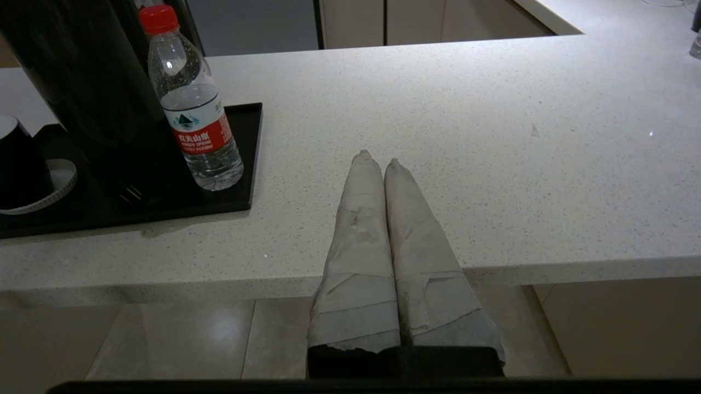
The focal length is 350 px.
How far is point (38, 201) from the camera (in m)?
0.436
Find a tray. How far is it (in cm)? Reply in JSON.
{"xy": [84, 211], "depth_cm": 43.1}
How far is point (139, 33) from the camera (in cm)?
40.5
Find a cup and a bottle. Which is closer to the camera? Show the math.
Cup: pixel (25, 177), depth ≈ 41.4 cm
Bottle: pixel (186, 89), depth ≈ 35.8 cm
Compare the depths: 35.8 < 41.4
Closer to the camera: bottle
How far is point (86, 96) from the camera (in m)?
0.392
